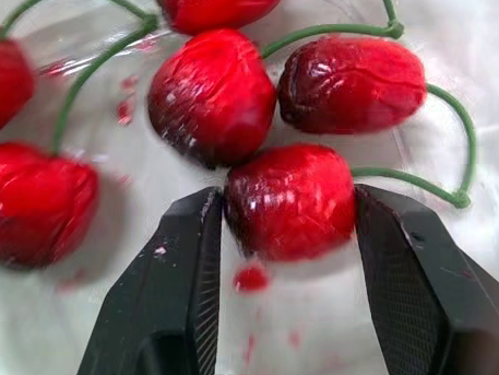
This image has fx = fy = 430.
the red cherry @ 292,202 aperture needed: 0.029 m
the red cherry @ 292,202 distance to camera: 0.088 m
